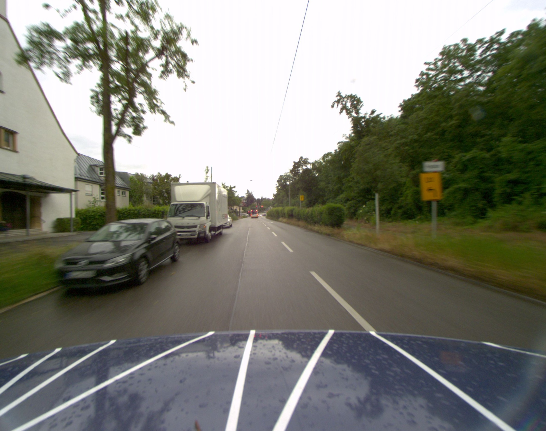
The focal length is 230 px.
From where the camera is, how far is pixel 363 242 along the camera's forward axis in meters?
10.9

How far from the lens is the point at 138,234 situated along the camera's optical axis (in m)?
7.14

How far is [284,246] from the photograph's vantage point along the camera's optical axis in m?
11.0

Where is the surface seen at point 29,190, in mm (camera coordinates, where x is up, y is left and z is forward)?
(1444, 14022, 12175)

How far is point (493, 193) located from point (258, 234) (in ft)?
45.4

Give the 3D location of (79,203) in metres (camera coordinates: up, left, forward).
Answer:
(1.34, 21.60, 24.09)

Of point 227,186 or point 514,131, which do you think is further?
point 227,186

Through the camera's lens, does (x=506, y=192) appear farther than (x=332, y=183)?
No

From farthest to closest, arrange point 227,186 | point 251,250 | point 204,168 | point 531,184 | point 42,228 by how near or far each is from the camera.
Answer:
point 227,186 → point 204,168 → point 42,228 → point 531,184 → point 251,250

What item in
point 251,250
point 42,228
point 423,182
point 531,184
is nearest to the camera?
point 423,182

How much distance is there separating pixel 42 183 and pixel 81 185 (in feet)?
38.6

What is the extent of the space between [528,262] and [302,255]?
542cm

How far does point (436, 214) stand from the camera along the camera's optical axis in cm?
1734

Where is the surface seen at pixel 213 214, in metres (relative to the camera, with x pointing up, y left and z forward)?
(0.03, 3.43, 12.80)

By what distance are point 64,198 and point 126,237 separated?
1533 centimetres

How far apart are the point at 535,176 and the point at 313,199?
29.6 meters

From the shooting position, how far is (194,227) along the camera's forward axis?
11.1m

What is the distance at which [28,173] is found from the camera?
45.3 ft

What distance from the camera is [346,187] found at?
30.4 meters

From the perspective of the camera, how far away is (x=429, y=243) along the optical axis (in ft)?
24.3

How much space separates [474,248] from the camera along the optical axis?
19.5 feet

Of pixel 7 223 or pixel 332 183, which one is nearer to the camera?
pixel 7 223

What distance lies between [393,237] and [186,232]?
899cm
